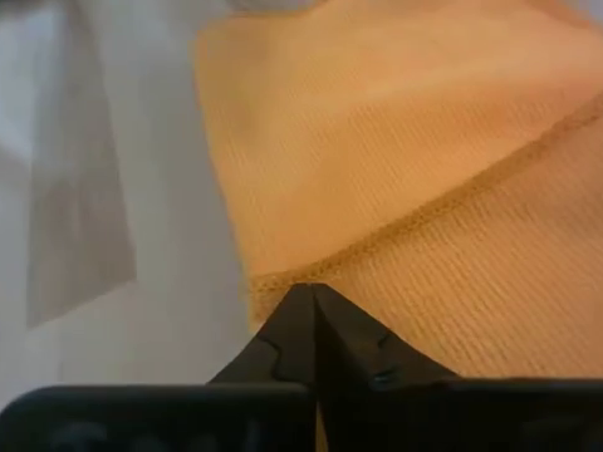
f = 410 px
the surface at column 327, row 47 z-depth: 19 centimeters
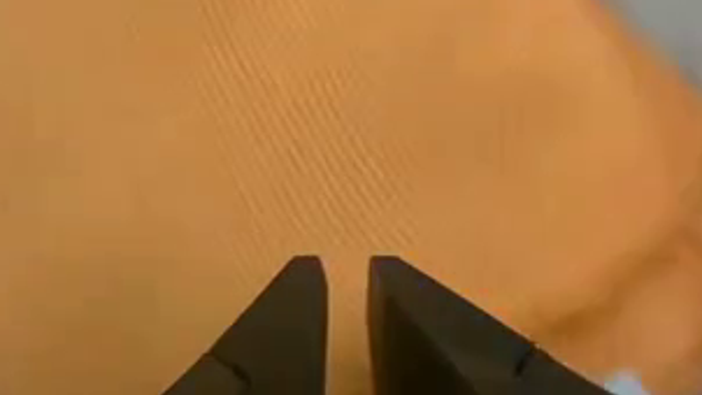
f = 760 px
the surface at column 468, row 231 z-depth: 15 centimeters
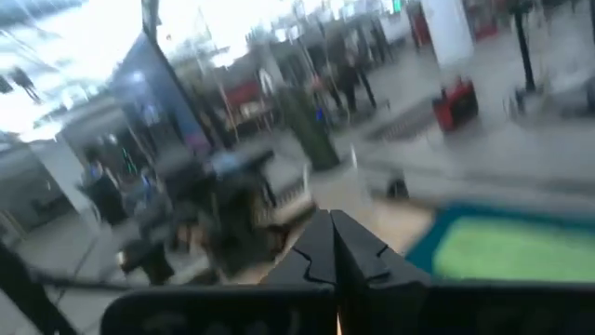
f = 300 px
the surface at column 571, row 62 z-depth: 303 centimeters
